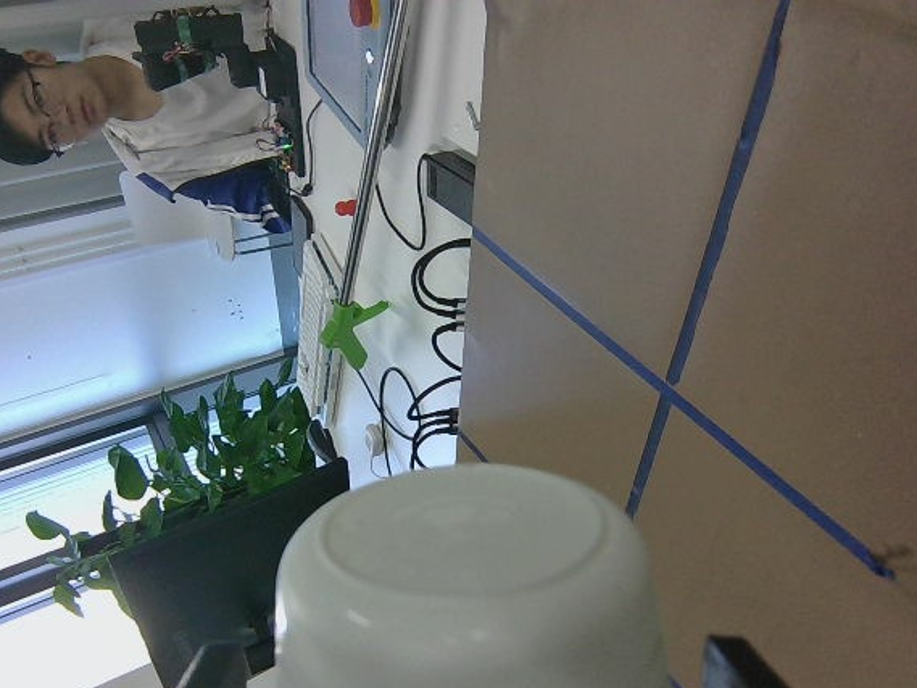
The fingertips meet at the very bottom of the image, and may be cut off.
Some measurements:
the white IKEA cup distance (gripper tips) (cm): 5.0
